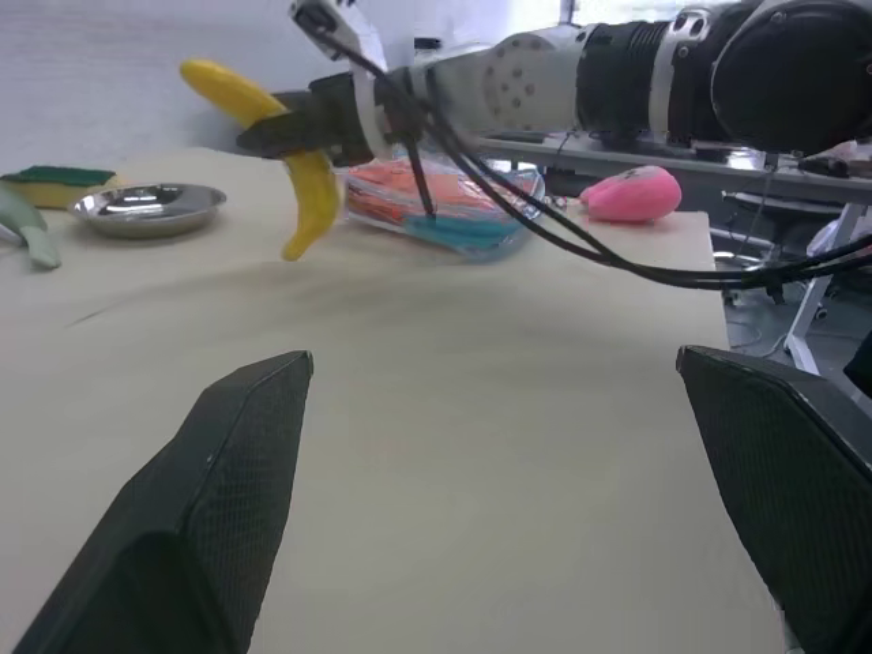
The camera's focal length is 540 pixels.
distance from camera to the plush located at (636, 196)	0.560 m
width of the plush located at (636, 196) in scene	0.055 m
